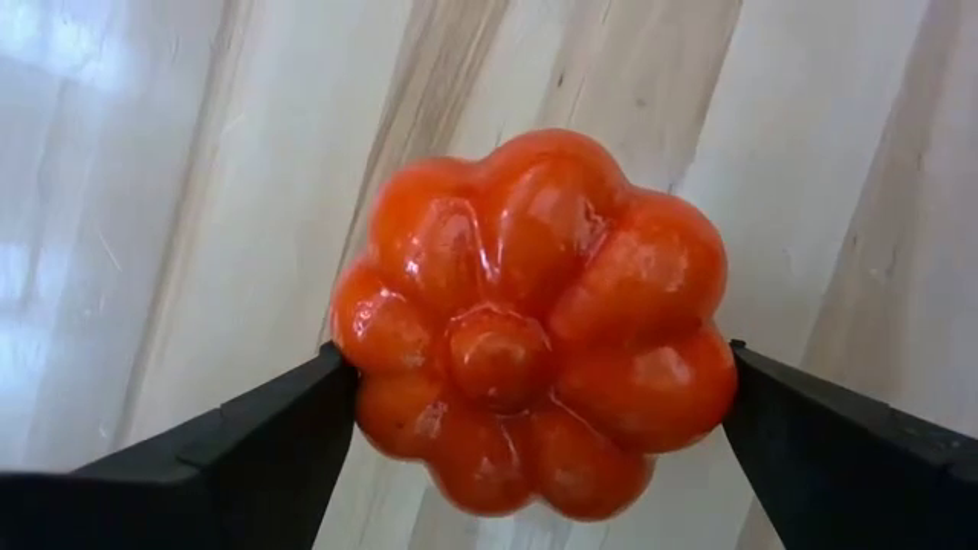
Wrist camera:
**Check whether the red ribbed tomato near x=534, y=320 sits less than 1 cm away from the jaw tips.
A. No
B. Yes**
A.

